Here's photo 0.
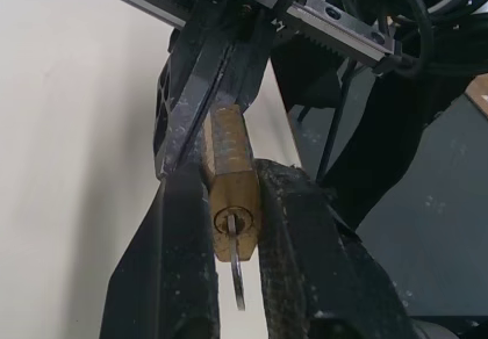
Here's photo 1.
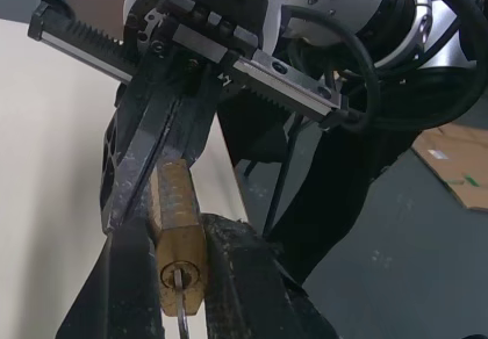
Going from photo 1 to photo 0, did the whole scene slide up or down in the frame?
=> up
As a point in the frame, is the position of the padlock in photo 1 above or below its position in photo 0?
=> below
